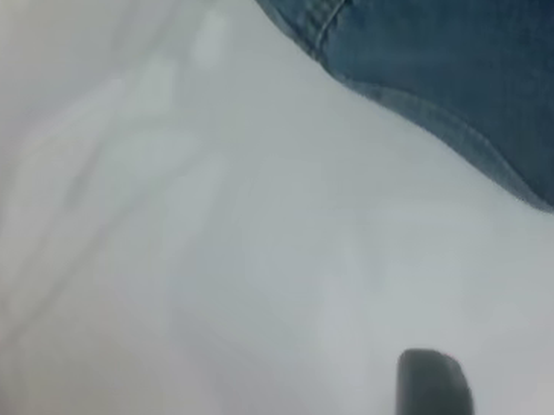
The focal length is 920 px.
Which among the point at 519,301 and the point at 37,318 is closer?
the point at 519,301

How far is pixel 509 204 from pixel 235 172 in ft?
0.444

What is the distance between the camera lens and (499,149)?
284 millimetres

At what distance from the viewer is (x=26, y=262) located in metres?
0.531

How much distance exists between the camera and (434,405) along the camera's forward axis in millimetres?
108

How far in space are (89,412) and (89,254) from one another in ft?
0.279

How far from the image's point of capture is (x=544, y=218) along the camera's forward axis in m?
0.327

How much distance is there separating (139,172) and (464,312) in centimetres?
18.9

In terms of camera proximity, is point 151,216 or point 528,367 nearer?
point 528,367

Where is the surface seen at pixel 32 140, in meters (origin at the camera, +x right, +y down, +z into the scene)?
(-0.137, -0.038, 0.520)

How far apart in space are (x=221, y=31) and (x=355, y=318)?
0.477 feet

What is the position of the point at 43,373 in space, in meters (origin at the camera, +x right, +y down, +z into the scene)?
(-0.131, 0.093, 0.528)

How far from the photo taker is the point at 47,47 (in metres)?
0.504

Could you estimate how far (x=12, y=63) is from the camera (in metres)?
0.526

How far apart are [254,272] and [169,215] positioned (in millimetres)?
60

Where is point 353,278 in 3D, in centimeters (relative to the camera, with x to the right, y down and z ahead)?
(3.2, 3.0, 38.3)

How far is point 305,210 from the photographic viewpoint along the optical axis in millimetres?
397

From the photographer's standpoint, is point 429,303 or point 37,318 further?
point 37,318

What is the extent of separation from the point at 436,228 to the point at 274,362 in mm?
105

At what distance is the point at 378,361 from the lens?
379mm

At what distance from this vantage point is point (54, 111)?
0.505 metres
